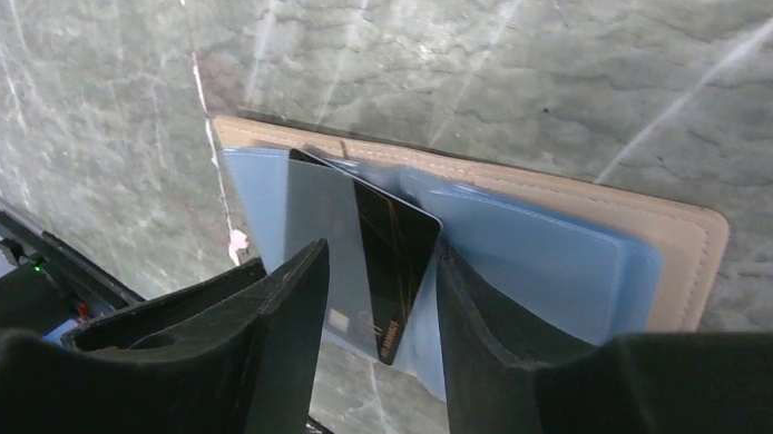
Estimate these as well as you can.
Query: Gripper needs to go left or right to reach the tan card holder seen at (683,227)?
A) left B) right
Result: B
